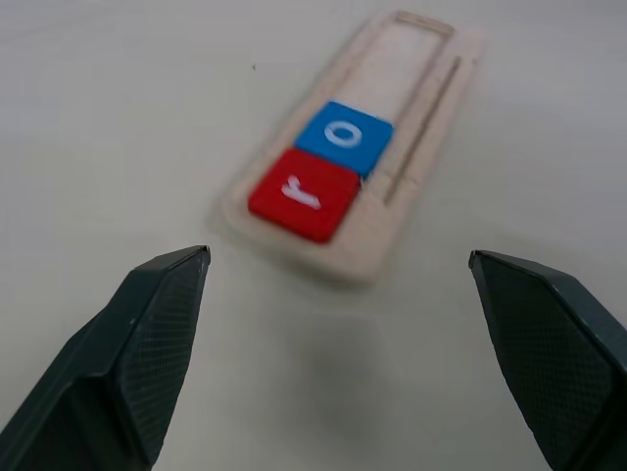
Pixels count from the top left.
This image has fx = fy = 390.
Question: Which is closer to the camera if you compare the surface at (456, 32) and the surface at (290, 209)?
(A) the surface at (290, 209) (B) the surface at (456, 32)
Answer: A

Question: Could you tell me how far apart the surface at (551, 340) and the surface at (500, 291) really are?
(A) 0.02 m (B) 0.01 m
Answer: A

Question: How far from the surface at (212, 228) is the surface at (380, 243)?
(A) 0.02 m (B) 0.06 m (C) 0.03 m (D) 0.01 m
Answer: B

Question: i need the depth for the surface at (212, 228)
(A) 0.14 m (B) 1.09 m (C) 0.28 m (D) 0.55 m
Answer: A

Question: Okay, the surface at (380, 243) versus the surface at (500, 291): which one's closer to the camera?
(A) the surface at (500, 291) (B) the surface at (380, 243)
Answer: A

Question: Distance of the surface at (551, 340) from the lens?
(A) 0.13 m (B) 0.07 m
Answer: B

